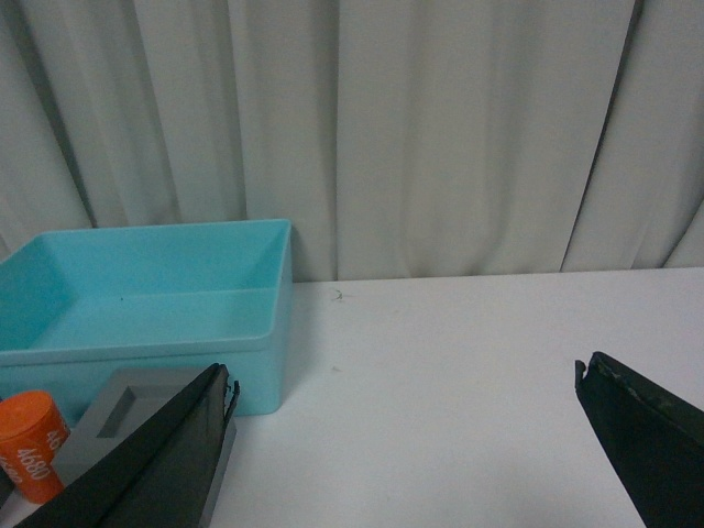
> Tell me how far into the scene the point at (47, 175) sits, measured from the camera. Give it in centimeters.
52 centimeters
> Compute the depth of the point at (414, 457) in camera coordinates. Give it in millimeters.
378 millimeters
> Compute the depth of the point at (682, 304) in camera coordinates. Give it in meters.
0.56 meters
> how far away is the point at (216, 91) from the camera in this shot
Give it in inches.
19 inches
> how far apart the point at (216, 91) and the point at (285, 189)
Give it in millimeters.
133 millimeters
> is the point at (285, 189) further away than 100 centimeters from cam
no
